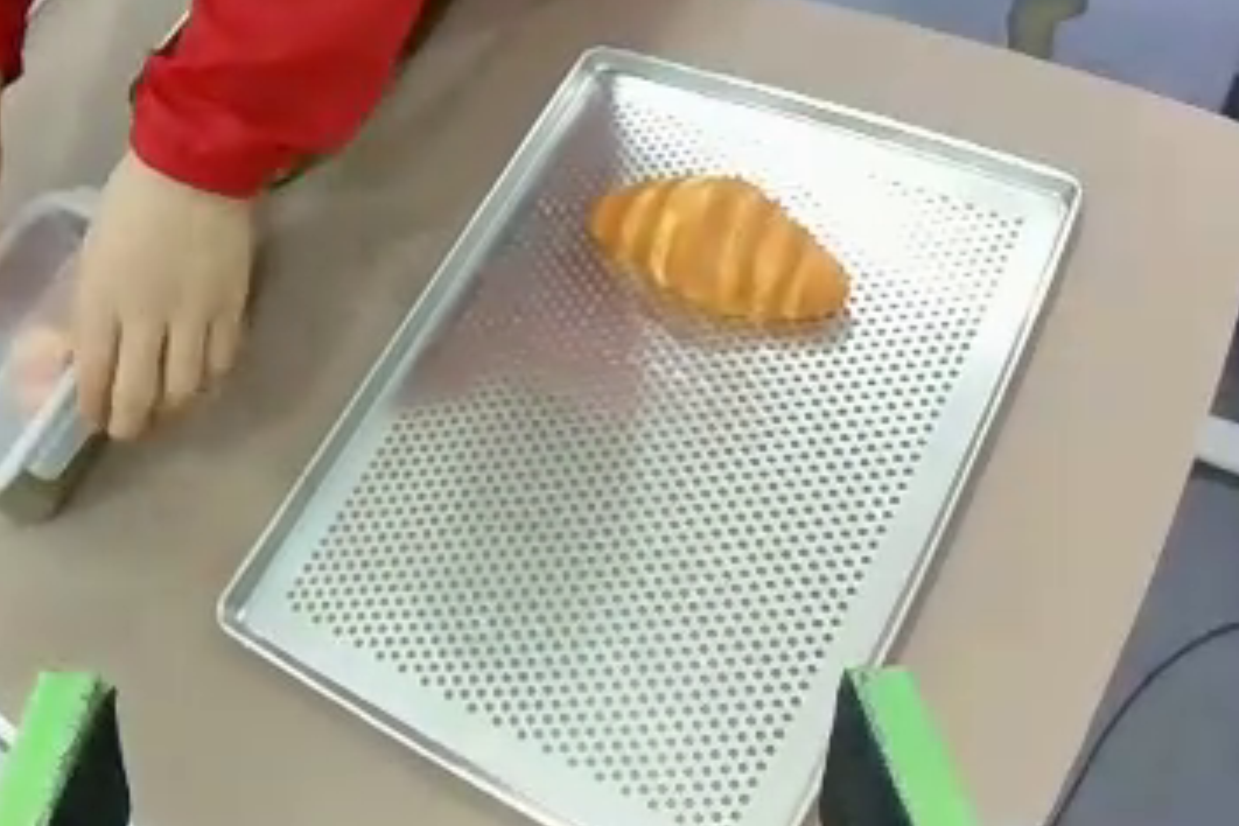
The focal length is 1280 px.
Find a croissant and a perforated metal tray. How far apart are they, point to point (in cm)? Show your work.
Croissant: pixel (719, 246), depth ≈ 61.8 cm
Perforated metal tray: pixel (593, 544), depth ≈ 60.5 cm
Difference in the image plane ≈ 15.7 cm
Depth difference = 61.8 − 60.5 = 1.3 cm
Straight-line distance = √(difference in the image plane² + depth difference²) = √(15.7² + 1.3²) = 15.8 cm
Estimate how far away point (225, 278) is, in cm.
63.8
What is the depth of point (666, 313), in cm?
65.8
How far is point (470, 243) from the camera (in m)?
0.710
